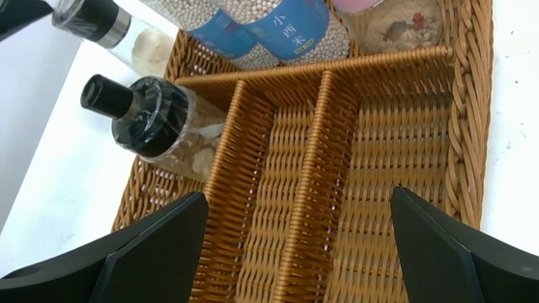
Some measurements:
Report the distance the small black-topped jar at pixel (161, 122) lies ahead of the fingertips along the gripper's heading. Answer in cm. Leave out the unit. 10.4
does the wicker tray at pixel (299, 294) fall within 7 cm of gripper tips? no
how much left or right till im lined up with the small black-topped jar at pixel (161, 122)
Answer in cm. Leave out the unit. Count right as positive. -9.8
